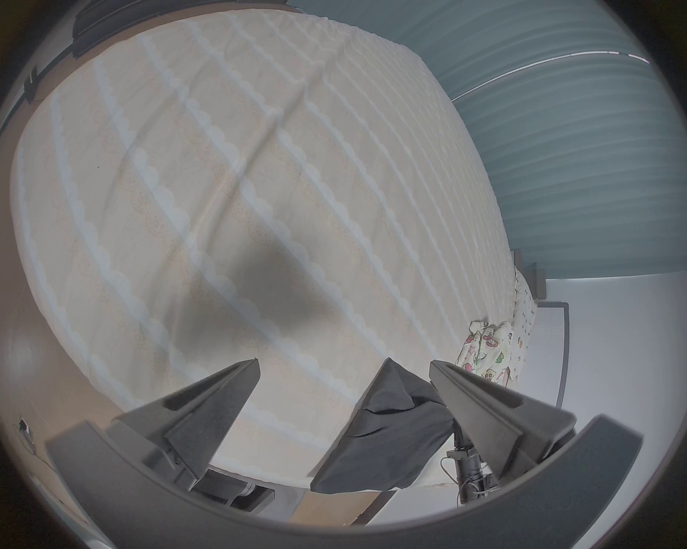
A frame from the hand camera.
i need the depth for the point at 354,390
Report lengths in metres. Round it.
approx. 0.22 m
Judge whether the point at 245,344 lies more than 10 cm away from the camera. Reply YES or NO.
YES
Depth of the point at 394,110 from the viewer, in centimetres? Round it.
approx. 31 cm
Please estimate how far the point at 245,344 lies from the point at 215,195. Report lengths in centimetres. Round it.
approx. 14 cm
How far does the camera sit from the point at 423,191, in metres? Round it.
approx. 0.33 m
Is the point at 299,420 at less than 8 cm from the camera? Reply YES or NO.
NO
